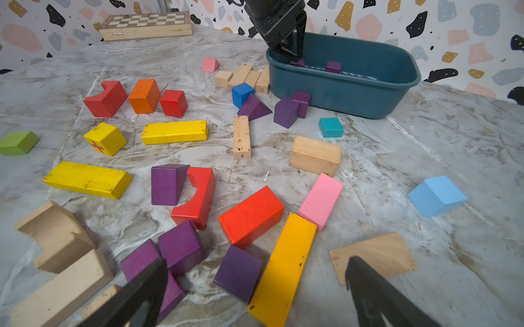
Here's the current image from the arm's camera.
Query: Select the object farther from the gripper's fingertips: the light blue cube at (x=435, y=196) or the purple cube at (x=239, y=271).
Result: the light blue cube
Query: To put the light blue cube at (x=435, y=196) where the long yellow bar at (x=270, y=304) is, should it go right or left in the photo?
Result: left
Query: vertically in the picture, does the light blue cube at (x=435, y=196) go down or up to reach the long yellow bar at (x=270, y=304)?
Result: down
